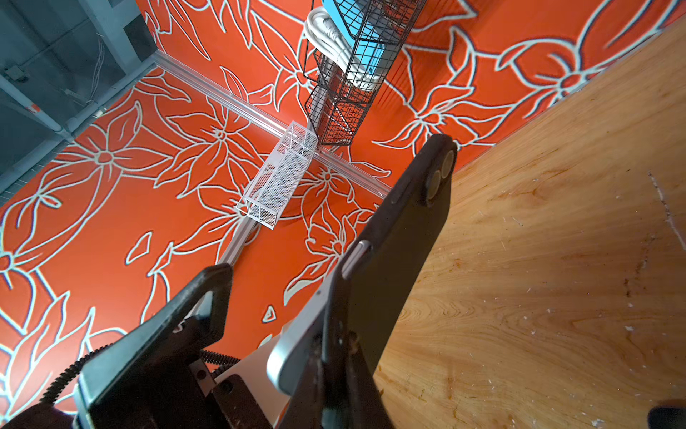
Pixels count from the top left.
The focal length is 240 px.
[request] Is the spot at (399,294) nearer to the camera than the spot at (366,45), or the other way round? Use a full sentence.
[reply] Checking the spot at (366,45) against the spot at (399,294), the one with less depth is the spot at (399,294).
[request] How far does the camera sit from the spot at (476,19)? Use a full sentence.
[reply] Looking through the camera, the spot at (476,19) is about 380 mm away.
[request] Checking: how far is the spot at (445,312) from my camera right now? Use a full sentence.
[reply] The camera is separated from the spot at (445,312) by 409 mm.
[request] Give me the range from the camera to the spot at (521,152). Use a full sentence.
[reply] Looking through the camera, the spot at (521,152) is about 415 mm away.
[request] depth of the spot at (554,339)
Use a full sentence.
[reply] The distance from the camera to the spot at (554,339) is 243 mm.
